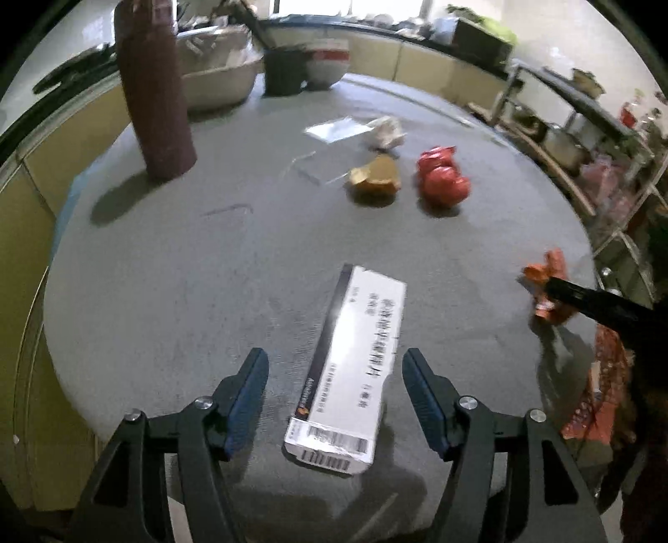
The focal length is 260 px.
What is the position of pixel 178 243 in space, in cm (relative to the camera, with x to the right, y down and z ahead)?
(-12.6, -3.5, 18.1)

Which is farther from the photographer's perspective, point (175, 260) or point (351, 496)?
point (175, 260)

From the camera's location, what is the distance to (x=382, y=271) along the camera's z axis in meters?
0.189

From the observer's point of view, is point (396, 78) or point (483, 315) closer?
point (483, 315)

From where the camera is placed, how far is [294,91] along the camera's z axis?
1.240ft

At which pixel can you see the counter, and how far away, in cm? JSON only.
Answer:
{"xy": [167, 272], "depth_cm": 16.6}

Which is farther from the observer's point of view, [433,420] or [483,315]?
[483,315]

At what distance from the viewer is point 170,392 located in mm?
124

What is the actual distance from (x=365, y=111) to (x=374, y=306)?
365mm

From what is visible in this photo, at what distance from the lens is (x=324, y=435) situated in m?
0.118

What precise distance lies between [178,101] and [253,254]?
0.185 meters

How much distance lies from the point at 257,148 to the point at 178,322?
21.8 cm

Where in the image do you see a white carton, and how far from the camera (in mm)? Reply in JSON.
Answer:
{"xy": [349, 370], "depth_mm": 144}

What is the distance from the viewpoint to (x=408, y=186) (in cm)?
25.2

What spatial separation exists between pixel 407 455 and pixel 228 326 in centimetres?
13.7

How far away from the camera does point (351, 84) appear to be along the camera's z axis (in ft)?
1.526

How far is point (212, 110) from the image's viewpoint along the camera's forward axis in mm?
327

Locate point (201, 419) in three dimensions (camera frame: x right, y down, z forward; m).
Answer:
(-0.041, 0.041, 0.064)

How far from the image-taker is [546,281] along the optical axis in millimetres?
176
